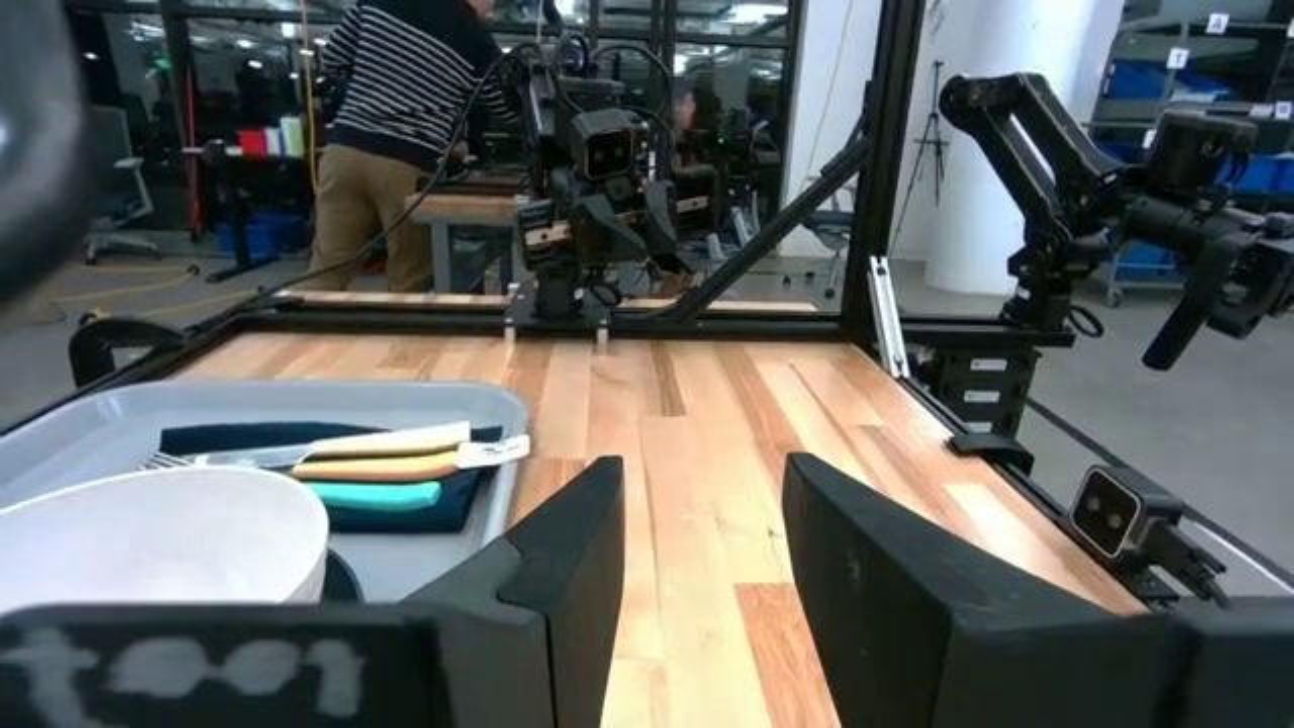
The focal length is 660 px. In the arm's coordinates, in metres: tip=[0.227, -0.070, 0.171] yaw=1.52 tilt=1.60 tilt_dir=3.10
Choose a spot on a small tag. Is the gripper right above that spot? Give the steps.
Small tag: pixel (478, 453)
Going straight down, the gripper lands: below the picture
Error right in the picture ≈ -0.120 m
Error up in the picture ≈ 0.308 m
Picture right, in the arm's axes = (cos(yaw), sin(yaw)) = (cos(1.52), sin(1.52)) = (0.051, 0.999)
Picture up, in the arm's axes = (-sin(yaw), cos(yaw)) = (-0.999, 0.051)
Move = error right × picture right + error up × picture up = -0.120 × (0.051, 0.999) + 0.308 × (-0.999, 0.051) = (-0.314, -0.104) m
New position = tip + move = (0.227, -0.070) + (-0.314, -0.104) = (-0.087, -0.174) m
Length of the move = √((-0.314)² + (-0.104)²) = 0.331 m
Lined up (within 0.02 m)? 0.331 ≥ 0.02, so no
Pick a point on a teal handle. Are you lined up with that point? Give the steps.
Teal handle: pixel (360, 496)
Going straight down, the gripper lands: below the picture
Error right in the picture ≈ -0.178 m
Error up in the picture ≈ 0.255 m
Picture right, in the arm's axes = (cos(yaw), sin(yaw)) = (cos(1.52), sin(1.52)) = (0.051, 0.999)
Picture up, in the arm's axes = (-sin(yaw), cos(yaw)) = (-0.999, 0.051)
Move = error right × picture right + error up × picture up = -0.178 × (0.051, 0.999) + 0.255 × (-0.999, 0.051) = (-0.264, -0.165) m
New position = tip + move = (0.227, -0.070) + (-0.264, -0.165) = (-0.037, -0.235) m
Length of the move = √((-0.264)² + (-0.165)²) = 0.311 m
Lined up (within 0.02 m)? 0.311 ≥ 0.02, so no
